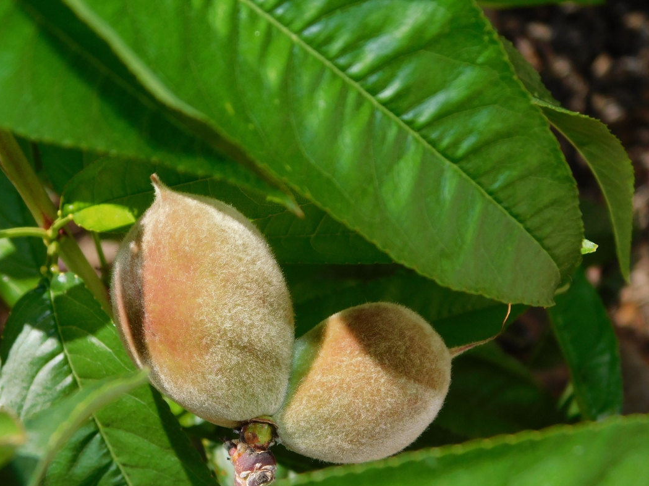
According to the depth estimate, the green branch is 19.0 cm from the camera.
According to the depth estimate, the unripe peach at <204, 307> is 15.5 cm from the camera.
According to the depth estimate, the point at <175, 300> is 15.4 cm from the camera.
